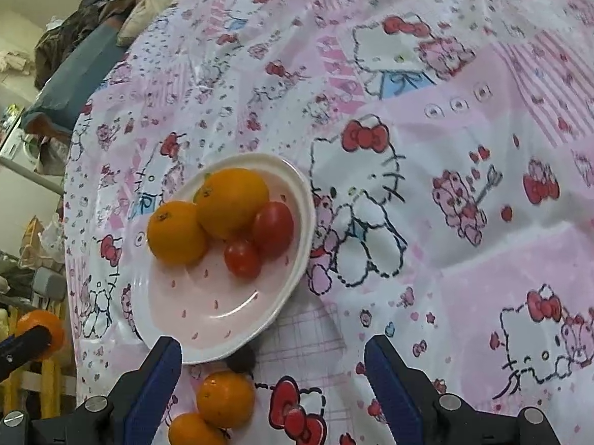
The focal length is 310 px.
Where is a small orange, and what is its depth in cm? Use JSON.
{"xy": [176, 239], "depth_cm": 26.5}
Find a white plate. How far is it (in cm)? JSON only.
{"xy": [201, 306], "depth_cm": 27.1}
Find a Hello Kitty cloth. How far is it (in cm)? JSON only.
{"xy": [478, 95], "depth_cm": 17.2}
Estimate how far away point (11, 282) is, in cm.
165.4
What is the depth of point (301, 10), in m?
0.319
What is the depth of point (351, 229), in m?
0.207
